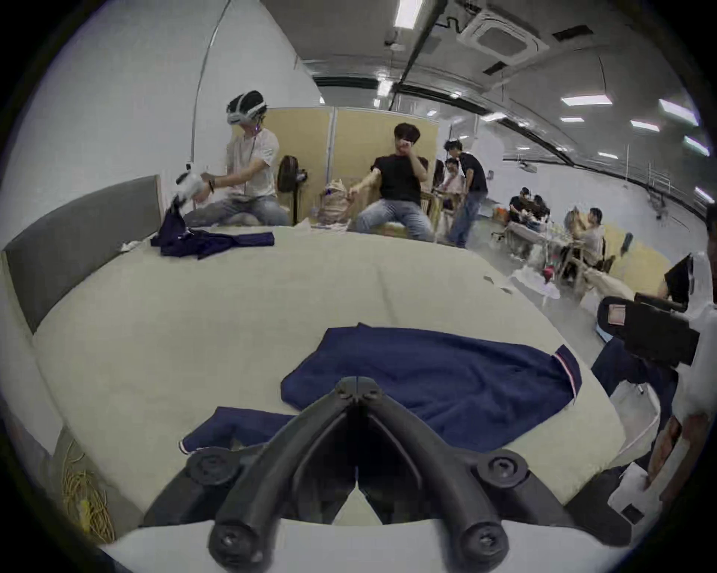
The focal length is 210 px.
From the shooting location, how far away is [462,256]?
0.988 metres

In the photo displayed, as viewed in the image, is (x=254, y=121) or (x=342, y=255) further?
(x=254, y=121)

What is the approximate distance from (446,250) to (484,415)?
35.29 inches

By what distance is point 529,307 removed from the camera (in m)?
0.615

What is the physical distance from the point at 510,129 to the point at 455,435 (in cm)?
903.5

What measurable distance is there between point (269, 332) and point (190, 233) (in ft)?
2.475

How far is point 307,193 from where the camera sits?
1.867 meters

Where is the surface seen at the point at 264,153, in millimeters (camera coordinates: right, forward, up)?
(-601, 1103, 863)

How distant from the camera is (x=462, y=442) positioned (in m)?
0.223

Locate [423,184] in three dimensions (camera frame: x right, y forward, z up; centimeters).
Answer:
(58.7, 170.9, 93.2)

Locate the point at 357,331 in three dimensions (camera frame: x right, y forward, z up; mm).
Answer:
(-3, 409, -86)

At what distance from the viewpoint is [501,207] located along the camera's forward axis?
655.3cm

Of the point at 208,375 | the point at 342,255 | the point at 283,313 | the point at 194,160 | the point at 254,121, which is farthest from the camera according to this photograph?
the point at 194,160

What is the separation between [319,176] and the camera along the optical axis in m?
1.817

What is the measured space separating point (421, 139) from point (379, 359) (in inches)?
79.17

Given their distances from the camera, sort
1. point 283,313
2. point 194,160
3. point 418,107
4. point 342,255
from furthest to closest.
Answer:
point 418,107
point 194,160
point 342,255
point 283,313

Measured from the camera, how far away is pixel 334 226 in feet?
5.536

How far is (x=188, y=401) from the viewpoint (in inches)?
9.10

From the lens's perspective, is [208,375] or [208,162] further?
[208,162]

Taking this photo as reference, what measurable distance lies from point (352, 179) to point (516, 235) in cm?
347.3

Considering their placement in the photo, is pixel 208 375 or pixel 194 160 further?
pixel 194 160

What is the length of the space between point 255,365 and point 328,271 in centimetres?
38.7

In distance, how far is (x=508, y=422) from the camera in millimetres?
243
